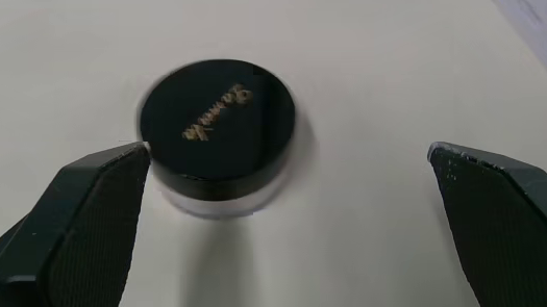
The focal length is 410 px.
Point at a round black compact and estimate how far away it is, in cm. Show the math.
Pixel: (217, 120)
Opposite edges: (207, 217), (223, 59)
Span in the image = √((223 − 207)² + (217 − 59)²) = 159 px
Real span ≈ 5.6 cm
Depth = focal length × real span ÷ span in the image = 410 × 5.6 ÷ 159 = 14.4 cm
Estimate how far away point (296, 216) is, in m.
0.137
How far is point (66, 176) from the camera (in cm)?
7.2
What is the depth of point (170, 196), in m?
0.139
